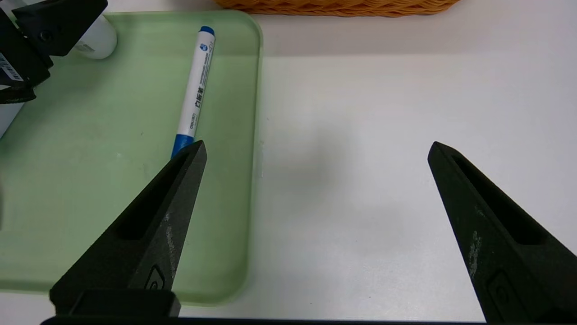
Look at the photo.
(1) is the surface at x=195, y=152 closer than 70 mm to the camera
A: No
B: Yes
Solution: A
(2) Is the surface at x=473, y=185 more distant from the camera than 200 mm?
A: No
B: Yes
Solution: A
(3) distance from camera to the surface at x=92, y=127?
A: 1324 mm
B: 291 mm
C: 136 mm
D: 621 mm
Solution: B
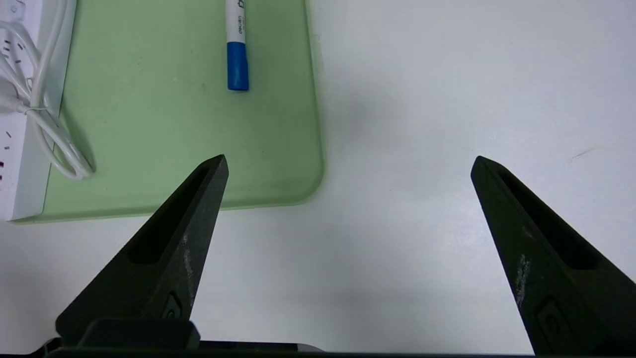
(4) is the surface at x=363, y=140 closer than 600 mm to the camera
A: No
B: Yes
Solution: B
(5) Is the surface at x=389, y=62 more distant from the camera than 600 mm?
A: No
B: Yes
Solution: A
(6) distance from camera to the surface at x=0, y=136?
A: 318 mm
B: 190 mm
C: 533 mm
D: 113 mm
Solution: A
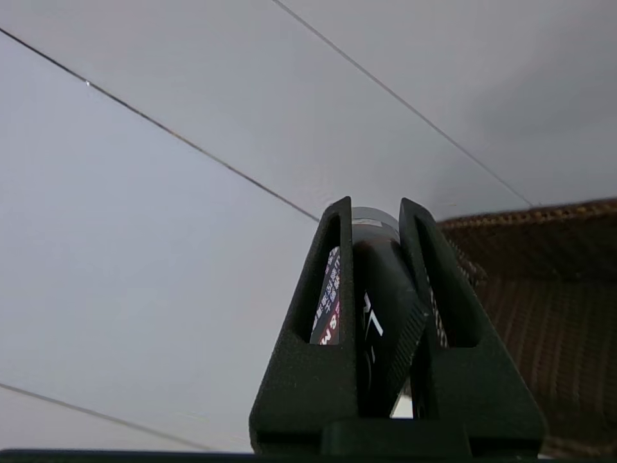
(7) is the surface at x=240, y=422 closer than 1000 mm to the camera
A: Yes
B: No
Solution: A
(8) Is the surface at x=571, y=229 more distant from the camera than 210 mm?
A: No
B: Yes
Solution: B
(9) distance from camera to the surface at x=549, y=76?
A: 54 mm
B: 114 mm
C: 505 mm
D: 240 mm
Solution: D
